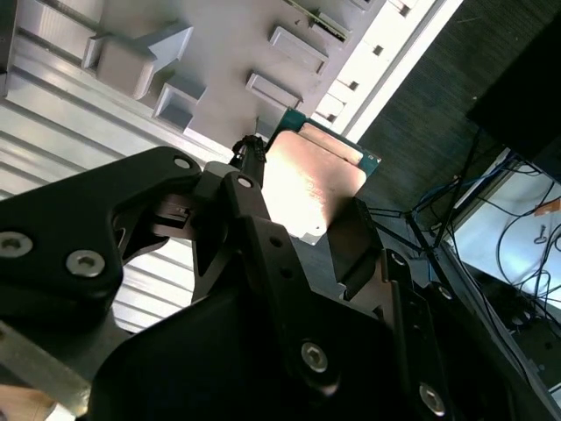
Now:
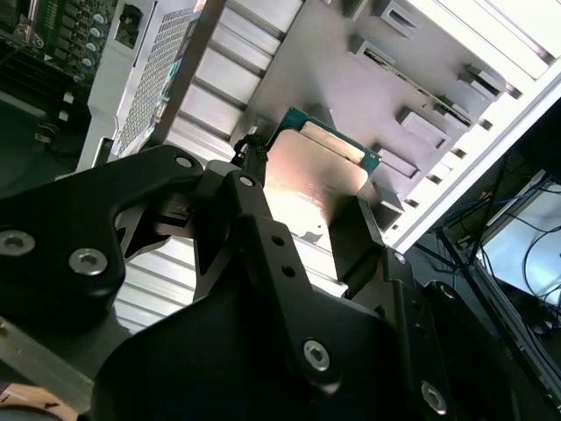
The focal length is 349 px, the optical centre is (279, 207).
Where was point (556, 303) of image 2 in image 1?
[532, 291]
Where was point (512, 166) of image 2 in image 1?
[482, 148]
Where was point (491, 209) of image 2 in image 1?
[459, 191]
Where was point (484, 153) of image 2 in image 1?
[380, 85]
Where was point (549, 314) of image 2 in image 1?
[526, 304]
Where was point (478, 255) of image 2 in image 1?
[449, 241]
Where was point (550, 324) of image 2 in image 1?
[529, 315]
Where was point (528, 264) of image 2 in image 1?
[501, 251]
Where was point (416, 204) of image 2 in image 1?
hidden
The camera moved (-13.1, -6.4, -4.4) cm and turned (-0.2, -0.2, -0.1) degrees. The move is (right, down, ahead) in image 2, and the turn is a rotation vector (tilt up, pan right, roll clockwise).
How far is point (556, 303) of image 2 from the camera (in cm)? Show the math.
Same point in image 1: (532, 291)
Lens distortion: small
Corrected for the turn = (532, 291) rotated by (0.2, 0.2, 0.1) degrees = (534, 290)
Parallax in x = 534 − 556 = -22 px
Pixels from centre = 534 − 279 = 255 px
Depth = (focal length × move right − pixels from centre × move ahead) ÷ parallax = (349 × (-13.1) − 255 × (-4.4)) ÷ (-22) = (-4571.9 − (-1122)) ÷ (-22) = -3449.9 ÷ (-22) = 156.8 cm
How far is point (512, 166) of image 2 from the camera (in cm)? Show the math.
Same point in image 1: (482, 148)
Lens distortion: small
Corrected for the turn = (482, 148) rotated by (0.2, 0.2, 0.1) degrees = (484, 147)
Parallax in x = 484 − 512 = -28 px
Pixels from centre = 484 − 279 = 205 px
Depth = (focal length × move right − pixels from centre × move ahead) ÷ parallax = (349 × (-13.1) − 205 × (-4.4)) ÷ (-28) = (-4571.9 − (-902)) ÷ (-28) = -3669.9 ÷ (-28) = 131.1 cm
